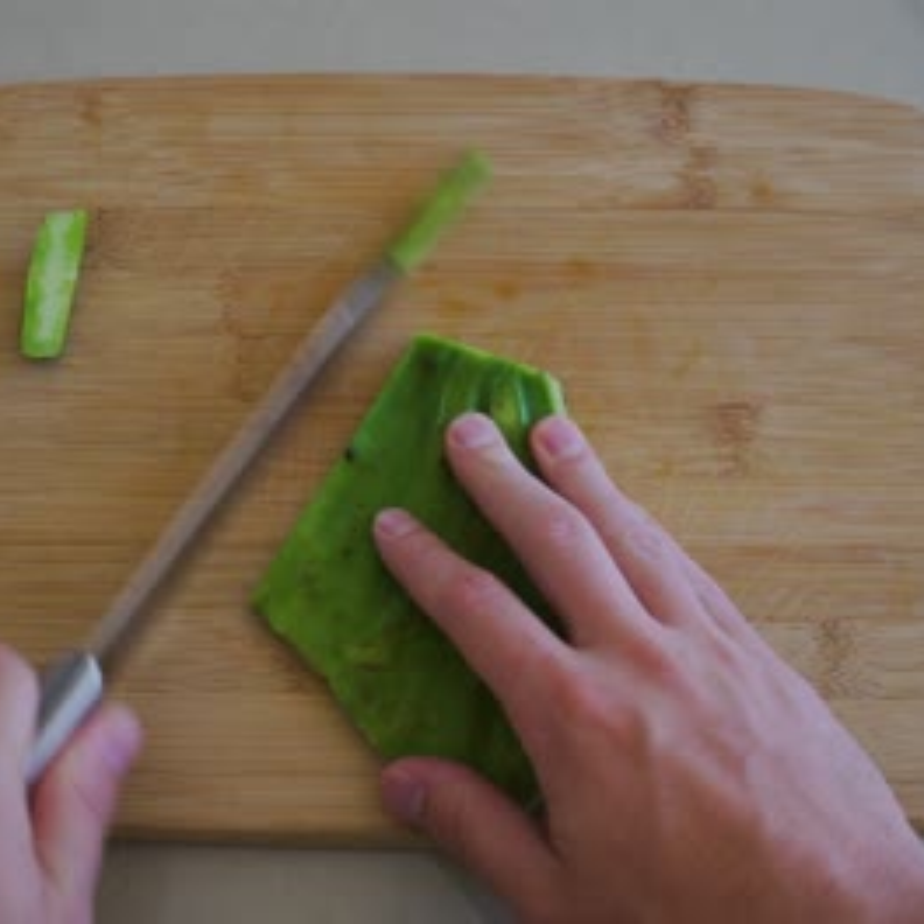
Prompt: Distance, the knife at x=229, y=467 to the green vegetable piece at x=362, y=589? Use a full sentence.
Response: The direct distance between the knife at x=229, y=467 and the green vegetable piece at x=362, y=589 works out to 2.1 inches.

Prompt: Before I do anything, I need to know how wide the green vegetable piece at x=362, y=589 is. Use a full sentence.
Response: The width across the green vegetable piece at x=362, y=589 works out to 2.9 inches.

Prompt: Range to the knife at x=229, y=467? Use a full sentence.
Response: The range from the camera to the knife at x=229, y=467 is 16.1 inches.

